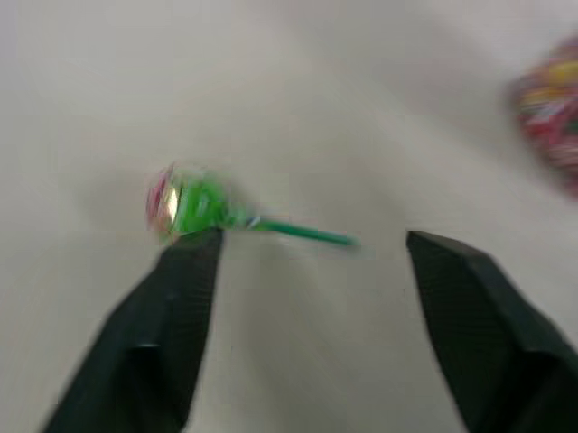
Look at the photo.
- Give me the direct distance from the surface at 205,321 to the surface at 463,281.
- around 2.2 inches
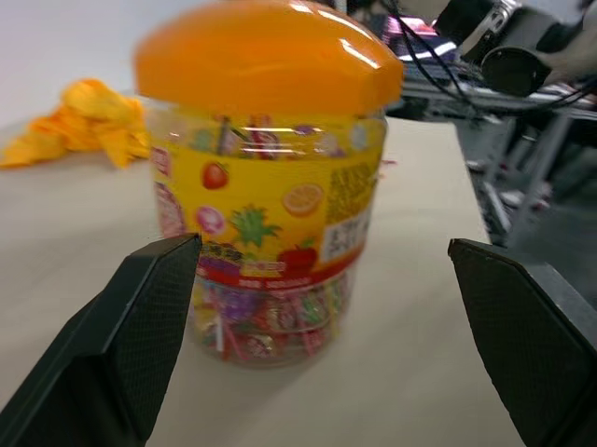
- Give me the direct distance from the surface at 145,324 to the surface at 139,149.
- around 16.1 inches
